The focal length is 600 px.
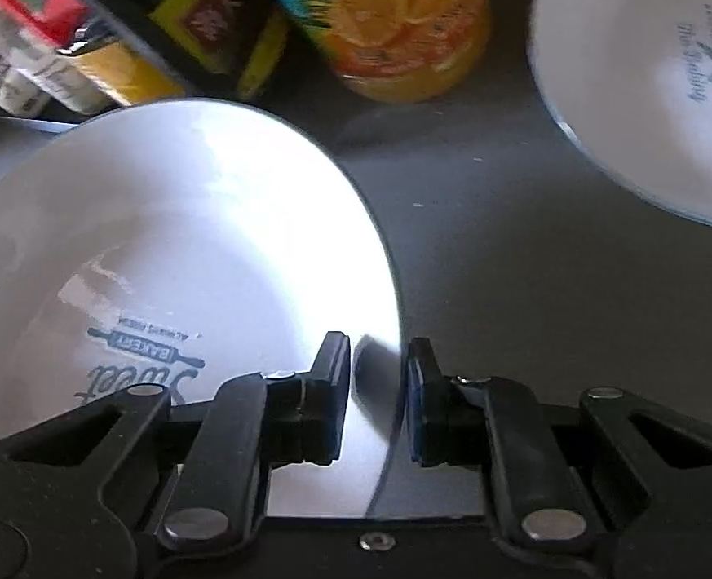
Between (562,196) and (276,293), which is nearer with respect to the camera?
(276,293)

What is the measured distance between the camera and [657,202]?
19.3 cm

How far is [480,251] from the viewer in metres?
0.250

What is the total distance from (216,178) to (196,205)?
0.042 ft

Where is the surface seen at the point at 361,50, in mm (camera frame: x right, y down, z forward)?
(2, -95, 230)

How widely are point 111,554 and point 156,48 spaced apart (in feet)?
0.595

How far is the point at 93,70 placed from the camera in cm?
24.0

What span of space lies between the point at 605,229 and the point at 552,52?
0.076 metres

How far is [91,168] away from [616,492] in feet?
0.607

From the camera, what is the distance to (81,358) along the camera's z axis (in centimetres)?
18.9

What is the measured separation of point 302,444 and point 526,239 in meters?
0.170

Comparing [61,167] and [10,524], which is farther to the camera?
[61,167]

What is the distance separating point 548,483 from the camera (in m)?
0.067

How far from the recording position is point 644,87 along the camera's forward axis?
0.227 meters

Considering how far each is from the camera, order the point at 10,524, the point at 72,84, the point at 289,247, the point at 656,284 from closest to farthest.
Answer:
the point at 10,524, the point at 289,247, the point at 656,284, the point at 72,84

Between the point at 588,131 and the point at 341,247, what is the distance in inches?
4.67

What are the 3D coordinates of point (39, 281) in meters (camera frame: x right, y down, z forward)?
(-0.113, 0.000, 0.196)

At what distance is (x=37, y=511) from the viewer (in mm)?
58

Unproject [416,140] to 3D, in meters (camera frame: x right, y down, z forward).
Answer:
(0.028, -0.068, 0.273)

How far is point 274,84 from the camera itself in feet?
1.004

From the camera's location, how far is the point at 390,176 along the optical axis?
0.899ft

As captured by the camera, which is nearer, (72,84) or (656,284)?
(656,284)

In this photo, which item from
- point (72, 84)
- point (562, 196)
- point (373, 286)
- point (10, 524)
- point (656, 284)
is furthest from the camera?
point (72, 84)
